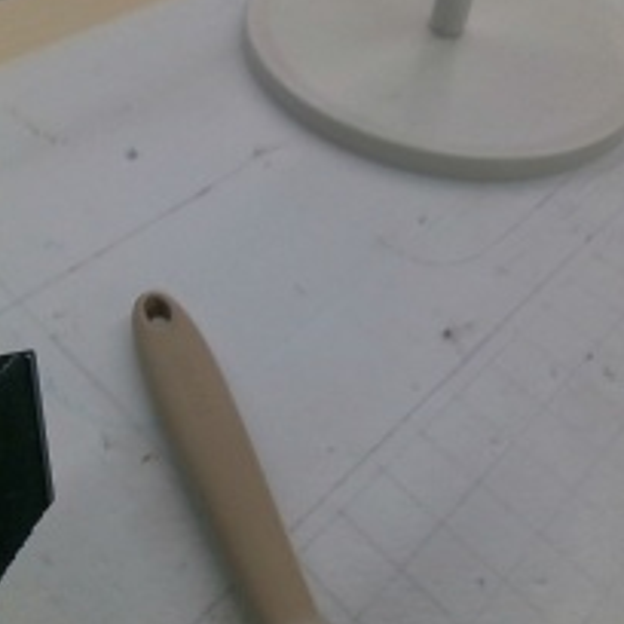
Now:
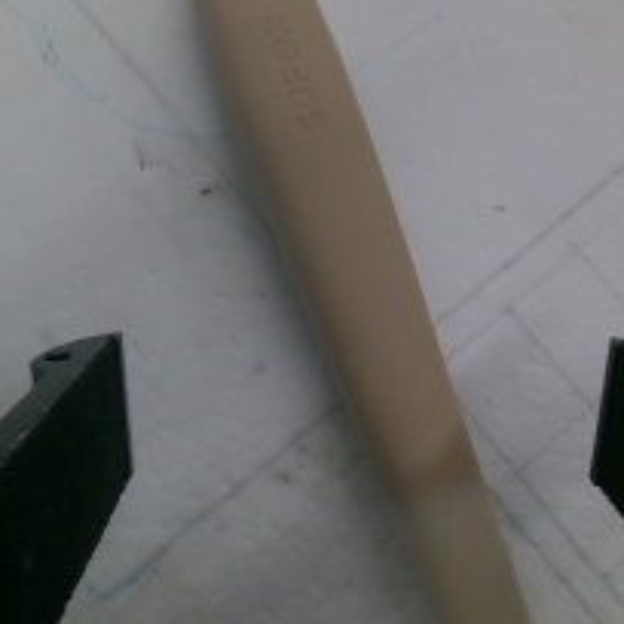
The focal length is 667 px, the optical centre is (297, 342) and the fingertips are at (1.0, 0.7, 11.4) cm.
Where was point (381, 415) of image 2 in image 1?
[257, 586]
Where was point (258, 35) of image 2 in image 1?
[172, 366]
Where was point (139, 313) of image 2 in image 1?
[104, 539]
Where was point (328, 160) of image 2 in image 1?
[218, 433]
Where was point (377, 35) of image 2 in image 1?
[249, 353]
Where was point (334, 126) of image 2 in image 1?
[221, 413]
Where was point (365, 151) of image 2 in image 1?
[240, 425]
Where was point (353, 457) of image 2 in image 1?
[244, 618]
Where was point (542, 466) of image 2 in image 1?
[372, 613]
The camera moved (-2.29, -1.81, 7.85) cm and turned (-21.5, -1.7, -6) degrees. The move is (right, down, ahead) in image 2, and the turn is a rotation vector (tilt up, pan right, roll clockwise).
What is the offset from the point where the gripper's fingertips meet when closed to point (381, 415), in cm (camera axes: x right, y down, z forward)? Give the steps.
In image 1: (257, 586)
Lens distortion: small
With the camera's turn undone = (257, 586) rotated by (21.5, 1.7, 6) degrees = (268, 322)
Disparity in x = 268 − 381 = -113 px
Pixels from centre = 268 − 297 = -29 px
Depth = (focal length × move right − pixels from centre × move ahead) / disparity = (667 × (-2.29) − (-29) × 7.85) / (-113) = (-1527.43 − (-227.65)) / (-113) = -1299.78 / (-113) = 11.5 cm
Right of the camera = (x − centre x) × depth / focal length = (381 − 297) × 11.5 / 667 = 1.4 cm
Down from the camera = (y − centre y) × depth / focal length = (415 − 342) × 11.5 / 667 = 1.3 cm
Offset = (right, down, depth) − fingertips = (1.4, 1.3, 11.5) − (1.0, 0.7, 11.4) = (0.4, 0.6, 0.1) cm
Would closing now pinch that exact spot? yes
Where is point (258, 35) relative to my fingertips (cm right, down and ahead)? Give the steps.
In image 1: (172, 366)
Lens distortion: small
With the camera's turn undone = (172, 366) rotated by (21.5, 1.7, 6) degrees = (197, 94)
Disparity in x = 197 − 258 = -61 px
Pixels from centre = 197 − 297 = -100 px
Depth = (focal length × move right − pixels from centre × move ahead) / disparity = (667 × (-2.29) − (-100) × 7.85) / (-61) = (-1527.43 − (-785)) / (-61) = -742.43 / (-61) = 12.2 cm
Right of the camera = (x − centre x) × depth / focal length = (258 − 297) × 12.2 / 667 = -0.7 cm
Down from the camera = (y − centre y) × depth / focal length = (35 − 342) × 12.2 / 667 = -5.6 cm
Offset = (right, down, depth) − fingertips = (-0.7, -5.6, 12.2) − (1.0, 0.7, 11.4) = (-1.7, -6.3, 0.8) cm
Would closing now pinch that exact spot? no
